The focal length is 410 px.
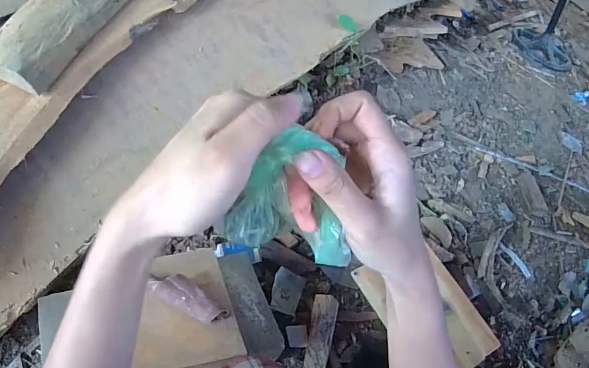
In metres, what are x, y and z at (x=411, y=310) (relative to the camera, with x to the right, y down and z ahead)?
(0.084, 0.087, 0.269)

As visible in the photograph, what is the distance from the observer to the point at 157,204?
0.632 ft

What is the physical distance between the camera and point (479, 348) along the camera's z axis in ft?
2.351

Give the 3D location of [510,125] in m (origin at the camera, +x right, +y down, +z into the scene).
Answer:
(0.841, -0.241, 1.414)

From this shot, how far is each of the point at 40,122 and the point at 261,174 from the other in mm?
753

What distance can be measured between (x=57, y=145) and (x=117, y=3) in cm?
41.4

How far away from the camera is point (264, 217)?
256 millimetres

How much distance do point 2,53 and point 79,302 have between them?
0.837 metres

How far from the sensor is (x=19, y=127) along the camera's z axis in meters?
0.726

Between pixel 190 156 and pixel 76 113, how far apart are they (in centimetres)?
78.6

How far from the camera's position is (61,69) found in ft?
2.633

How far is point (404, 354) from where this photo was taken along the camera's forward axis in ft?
0.976

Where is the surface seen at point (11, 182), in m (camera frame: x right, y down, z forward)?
(-0.601, -0.017, 0.718)

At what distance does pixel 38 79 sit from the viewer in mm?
751

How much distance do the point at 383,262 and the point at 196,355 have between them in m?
0.435

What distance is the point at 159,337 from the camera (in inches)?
22.24

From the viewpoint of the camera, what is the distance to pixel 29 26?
767mm
